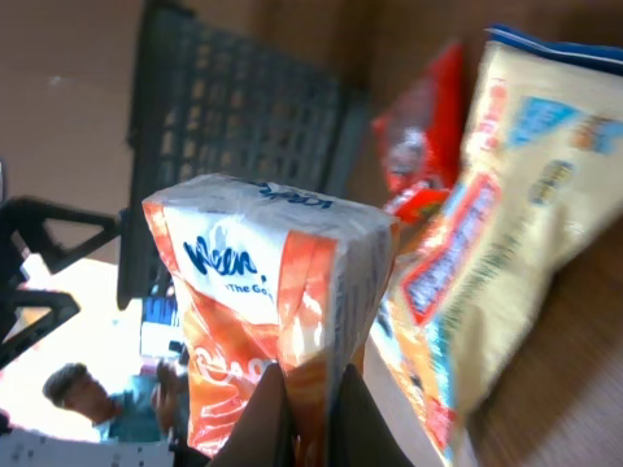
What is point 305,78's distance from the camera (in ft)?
1.741

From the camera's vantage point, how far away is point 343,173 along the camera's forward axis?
59.4 cm

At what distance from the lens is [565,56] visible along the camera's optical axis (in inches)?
7.69

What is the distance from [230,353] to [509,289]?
0.469ft

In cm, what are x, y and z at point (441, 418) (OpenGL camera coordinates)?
(6.9, -9.8, -22.2)

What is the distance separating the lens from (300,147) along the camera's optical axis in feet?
1.816

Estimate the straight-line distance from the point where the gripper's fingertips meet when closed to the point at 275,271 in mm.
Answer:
34

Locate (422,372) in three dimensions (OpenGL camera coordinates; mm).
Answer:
(60, -75, -228)

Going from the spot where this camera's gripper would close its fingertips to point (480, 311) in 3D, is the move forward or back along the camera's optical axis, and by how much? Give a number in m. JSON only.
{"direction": "forward", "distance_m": 0.107}

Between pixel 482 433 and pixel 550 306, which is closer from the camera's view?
pixel 550 306

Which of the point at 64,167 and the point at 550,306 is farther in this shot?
the point at 64,167

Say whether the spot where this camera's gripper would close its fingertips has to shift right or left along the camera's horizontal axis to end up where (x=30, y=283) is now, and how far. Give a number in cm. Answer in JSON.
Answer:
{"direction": "left", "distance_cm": 22.2}

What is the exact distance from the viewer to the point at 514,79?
215mm

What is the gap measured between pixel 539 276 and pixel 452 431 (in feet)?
0.324

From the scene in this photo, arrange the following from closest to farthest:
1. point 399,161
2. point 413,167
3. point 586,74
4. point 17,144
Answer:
1. point 586,74
2. point 413,167
3. point 399,161
4. point 17,144

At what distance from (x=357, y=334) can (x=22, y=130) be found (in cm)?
91.4

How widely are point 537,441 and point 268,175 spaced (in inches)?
17.11

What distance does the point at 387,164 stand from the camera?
1.195 ft

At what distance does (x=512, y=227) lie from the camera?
7.32 inches

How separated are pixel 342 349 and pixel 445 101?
0.900 feet

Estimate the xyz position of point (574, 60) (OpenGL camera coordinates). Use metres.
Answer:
(0.120, 0.079, -0.191)

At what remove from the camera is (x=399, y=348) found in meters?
0.252

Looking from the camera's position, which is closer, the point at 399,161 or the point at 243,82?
the point at 399,161

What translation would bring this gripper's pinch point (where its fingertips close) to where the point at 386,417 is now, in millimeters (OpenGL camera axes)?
(63, -119, -256)

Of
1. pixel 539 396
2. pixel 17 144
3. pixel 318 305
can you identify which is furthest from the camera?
pixel 17 144

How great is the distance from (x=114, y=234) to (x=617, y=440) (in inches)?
13.41

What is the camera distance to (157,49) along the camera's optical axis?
0.469 metres
